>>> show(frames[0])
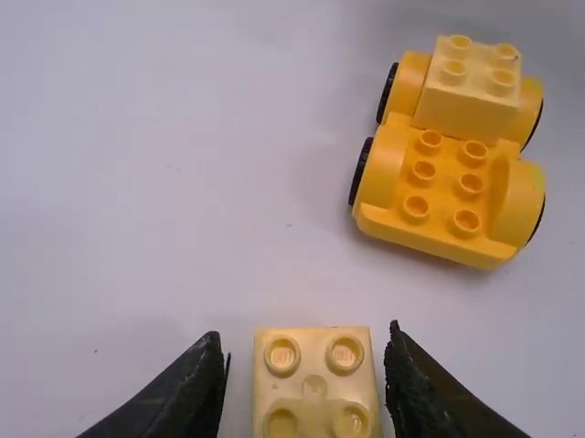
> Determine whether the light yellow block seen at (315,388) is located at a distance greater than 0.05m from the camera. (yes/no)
Yes.
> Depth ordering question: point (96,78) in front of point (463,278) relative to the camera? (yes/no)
No.
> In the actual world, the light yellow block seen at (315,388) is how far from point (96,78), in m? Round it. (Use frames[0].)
0.19
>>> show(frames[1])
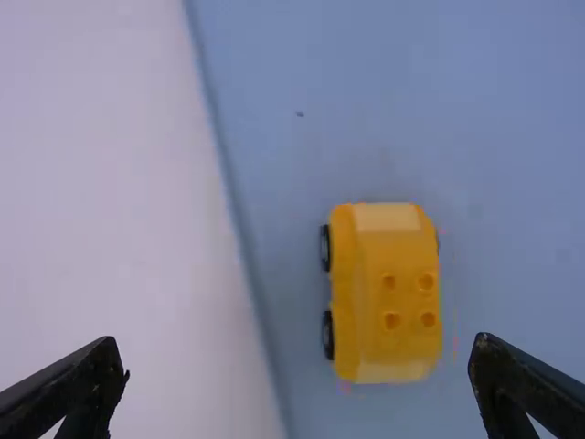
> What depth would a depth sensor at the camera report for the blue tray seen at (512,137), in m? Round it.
0.23
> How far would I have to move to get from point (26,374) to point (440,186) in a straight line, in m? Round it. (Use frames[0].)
0.15
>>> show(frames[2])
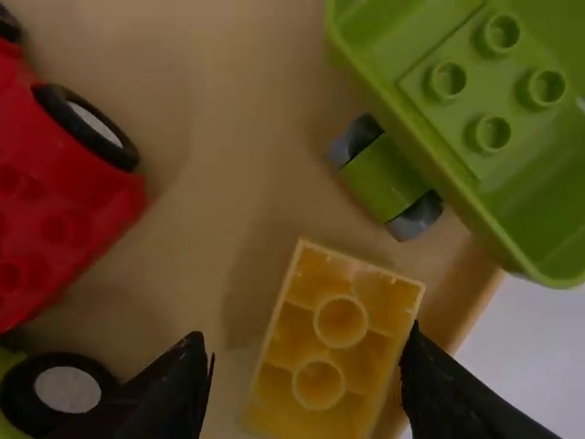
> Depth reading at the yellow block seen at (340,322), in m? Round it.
0.09
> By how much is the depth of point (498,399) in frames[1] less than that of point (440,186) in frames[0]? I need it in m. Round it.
0.04
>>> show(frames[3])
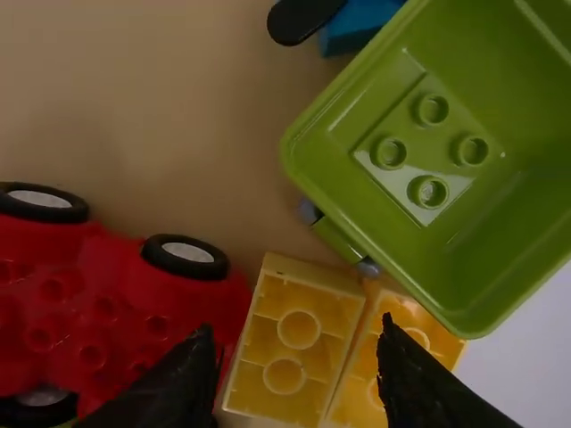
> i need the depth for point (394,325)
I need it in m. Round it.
0.09
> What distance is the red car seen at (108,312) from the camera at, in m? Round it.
0.10
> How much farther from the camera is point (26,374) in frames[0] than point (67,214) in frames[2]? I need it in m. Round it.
0.02
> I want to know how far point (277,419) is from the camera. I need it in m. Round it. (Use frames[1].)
0.22
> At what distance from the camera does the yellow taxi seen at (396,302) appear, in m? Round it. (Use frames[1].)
0.16
